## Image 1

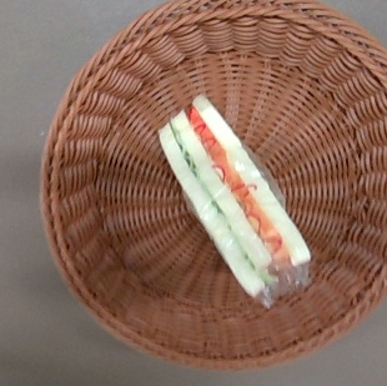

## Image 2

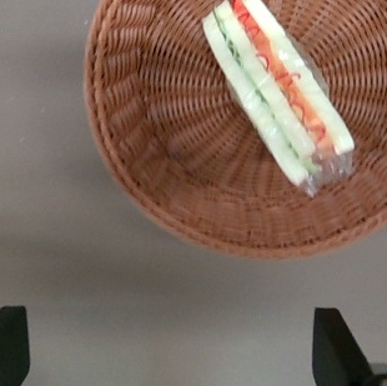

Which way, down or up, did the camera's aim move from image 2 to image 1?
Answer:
Up.
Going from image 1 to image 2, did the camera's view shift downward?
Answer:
Yes.
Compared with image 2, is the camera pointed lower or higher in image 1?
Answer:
Higher.
